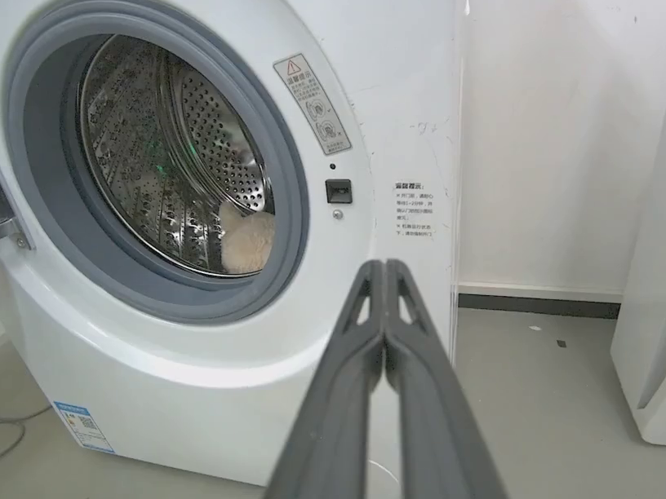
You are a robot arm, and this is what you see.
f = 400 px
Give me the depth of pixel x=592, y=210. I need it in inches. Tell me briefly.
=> Close to 29.8 in.
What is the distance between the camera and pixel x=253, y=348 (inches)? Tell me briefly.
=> I'd say 19.2 in.
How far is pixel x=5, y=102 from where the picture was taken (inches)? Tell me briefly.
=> Around 17.0 in.
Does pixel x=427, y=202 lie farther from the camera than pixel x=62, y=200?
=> nope
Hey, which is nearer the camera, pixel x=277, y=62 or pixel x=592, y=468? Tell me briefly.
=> Pixel x=277, y=62 is nearer the lens.
